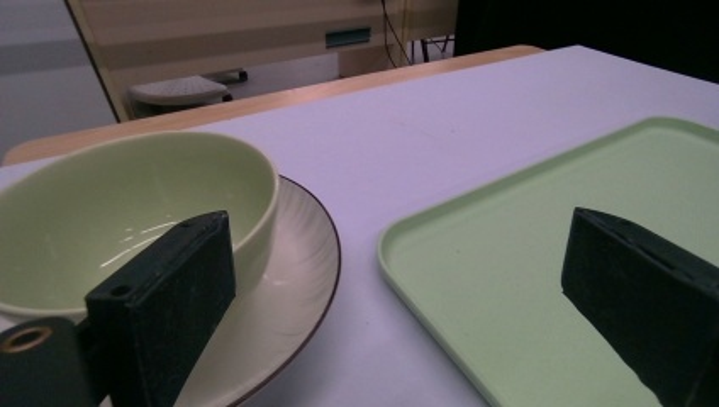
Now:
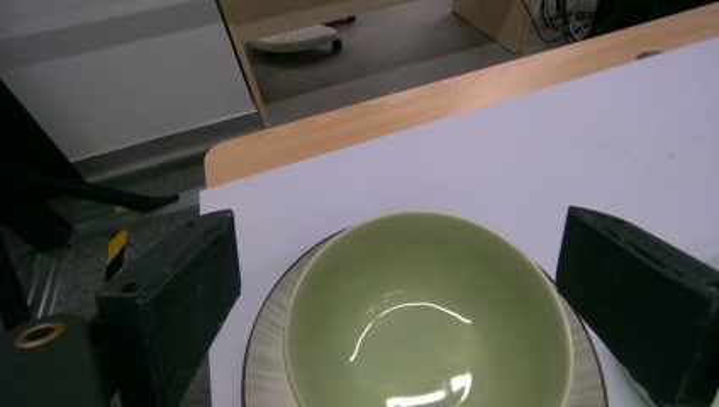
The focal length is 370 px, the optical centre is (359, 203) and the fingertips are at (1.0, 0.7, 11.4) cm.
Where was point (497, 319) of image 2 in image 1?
[236, 213]
